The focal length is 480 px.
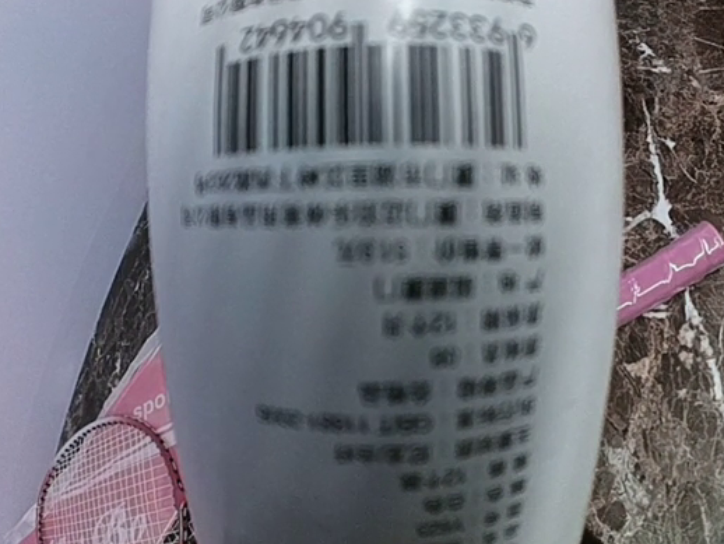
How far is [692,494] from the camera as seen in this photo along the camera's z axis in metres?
0.193

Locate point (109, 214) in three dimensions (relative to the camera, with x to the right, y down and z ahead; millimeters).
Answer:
(-342, -74, 586)

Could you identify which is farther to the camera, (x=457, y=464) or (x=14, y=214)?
(x=14, y=214)

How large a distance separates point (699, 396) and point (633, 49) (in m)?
0.282

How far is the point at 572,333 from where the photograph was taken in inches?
1.94

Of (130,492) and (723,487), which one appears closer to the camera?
(723,487)

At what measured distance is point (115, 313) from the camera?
0.525 meters

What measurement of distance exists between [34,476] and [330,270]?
65.7cm

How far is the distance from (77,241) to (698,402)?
0.657m

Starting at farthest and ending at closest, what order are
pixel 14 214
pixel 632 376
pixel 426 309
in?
pixel 14 214 → pixel 632 376 → pixel 426 309

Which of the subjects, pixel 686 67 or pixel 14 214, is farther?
pixel 14 214

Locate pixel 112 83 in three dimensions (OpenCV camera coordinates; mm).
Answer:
(-350, -257, 571)

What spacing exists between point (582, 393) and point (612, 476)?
0.736 ft

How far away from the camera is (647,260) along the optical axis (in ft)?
0.799

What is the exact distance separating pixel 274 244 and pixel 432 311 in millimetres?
17

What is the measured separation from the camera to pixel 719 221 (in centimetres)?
24.3

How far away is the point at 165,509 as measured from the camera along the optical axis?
339 millimetres

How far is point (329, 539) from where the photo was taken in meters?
0.049

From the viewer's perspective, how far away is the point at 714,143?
26.1 centimetres

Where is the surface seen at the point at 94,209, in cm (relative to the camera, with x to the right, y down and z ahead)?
(-35.5, -8.0, 56.5)

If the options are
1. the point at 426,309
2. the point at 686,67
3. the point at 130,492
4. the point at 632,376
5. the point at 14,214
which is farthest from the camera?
the point at 14,214

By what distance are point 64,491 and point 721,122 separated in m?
0.689

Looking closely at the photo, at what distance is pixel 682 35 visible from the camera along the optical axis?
30.5 cm
